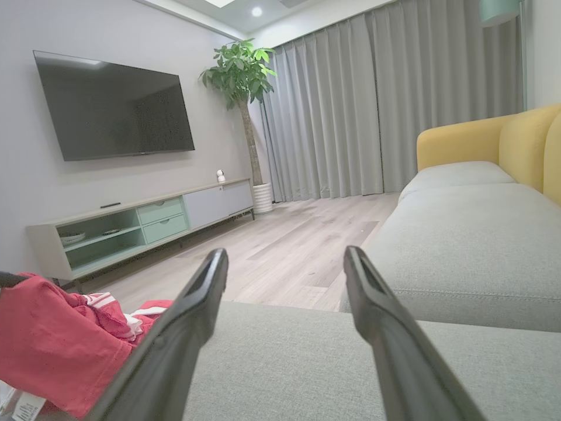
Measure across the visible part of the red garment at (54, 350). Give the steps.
True span ≈ 13.9 cm
Opposite edges: (33, 394), (81, 295)
Span in pixels = √((81 - 33)² + (394 - 295)²) = 110 px
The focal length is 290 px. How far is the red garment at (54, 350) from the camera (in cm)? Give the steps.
Depth = focal length × true span / span in pixels = 290 × 13.9 / 110 = 36.6 cm
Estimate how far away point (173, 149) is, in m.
2.737
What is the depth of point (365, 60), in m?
3.351
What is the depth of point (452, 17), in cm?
286.5
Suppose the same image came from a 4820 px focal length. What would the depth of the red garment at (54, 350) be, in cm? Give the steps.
Depth = focal length × true span / span in pixels = 4820 × 13.9 / 110 = 609.1 cm
